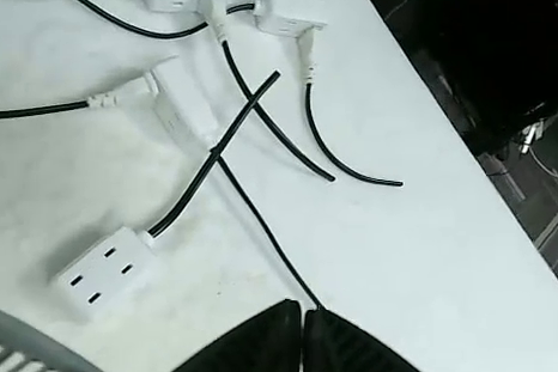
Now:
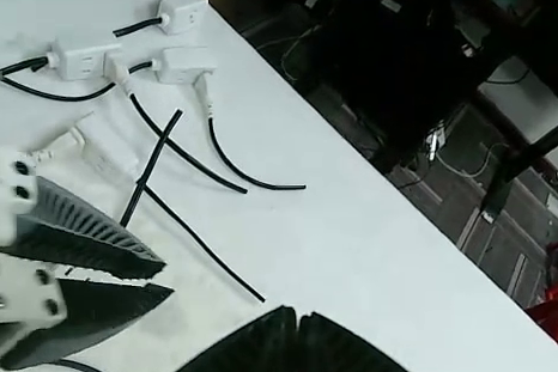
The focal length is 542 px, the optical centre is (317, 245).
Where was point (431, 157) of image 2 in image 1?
[524, 149]
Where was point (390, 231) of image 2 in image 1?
[489, 253]
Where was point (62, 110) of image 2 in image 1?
[141, 48]
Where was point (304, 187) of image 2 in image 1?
[401, 184]
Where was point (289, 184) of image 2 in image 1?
[384, 178]
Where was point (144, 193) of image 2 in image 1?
[216, 164]
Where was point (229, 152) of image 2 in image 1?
[322, 129]
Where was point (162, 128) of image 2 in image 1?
[252, 90]
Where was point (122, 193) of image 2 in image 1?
[192, 160]
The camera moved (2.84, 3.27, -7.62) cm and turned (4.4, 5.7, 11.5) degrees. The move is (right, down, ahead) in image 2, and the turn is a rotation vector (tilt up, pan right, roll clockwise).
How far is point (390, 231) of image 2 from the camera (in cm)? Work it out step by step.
Same point in image 1: (489, 253)
Lens distortion: small
With the camera's turn undone = (489, 253) rotated by (-4.4, -5.7, -11.5) degrees = (434, 265)
Disparity in x = 434 − 390 = 44 px
Pixels from centre = 434 − 317 = 117 px
Depth = (focal length × move right − pixels from centre × move ahead) ÷ disparity = (542 × 2.84 − 117 × (-7.62)) ÷ 44 = (1539.28 − (-891.54)) ÷ 44 = 2430.82 ÷ 44 = 55.2 cm
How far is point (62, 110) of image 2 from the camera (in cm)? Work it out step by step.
Same point in image 1: (141, 48)
Lens distortion: small
With the camera's turn undone = (141, 48) rotated by (-4.4, -5.7, -11.5) degrees = (51, 131)
Disparity in y = 131 − 110 = 21 px
Pixels from centre = 131 − 245 = -114 px
Depth = (focal length × move down − pixels from centre × move ahead) ÷ disparity = (542 × 3.27 − (-114) × (-7.62)) ÷ 21 = (1772.34 − 868.68) ÷ 21 = 903.66 ÷ 21 = 43.0 cm
